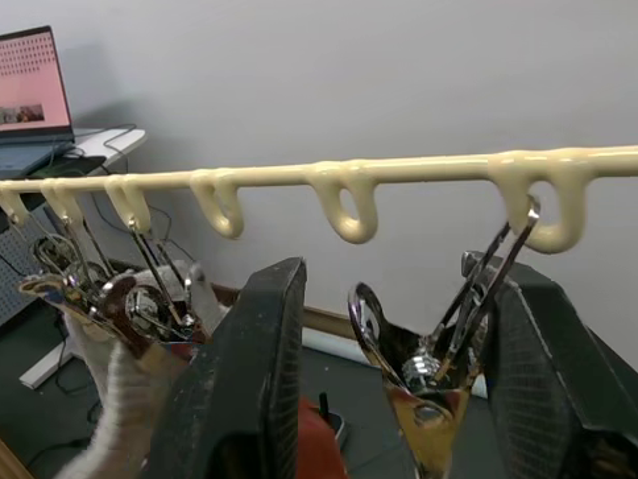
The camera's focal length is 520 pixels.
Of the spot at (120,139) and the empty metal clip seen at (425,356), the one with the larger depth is the spot at (120,139).
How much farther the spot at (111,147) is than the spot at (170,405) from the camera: 0.92 m.
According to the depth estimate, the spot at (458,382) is 0.09 m from the camera.
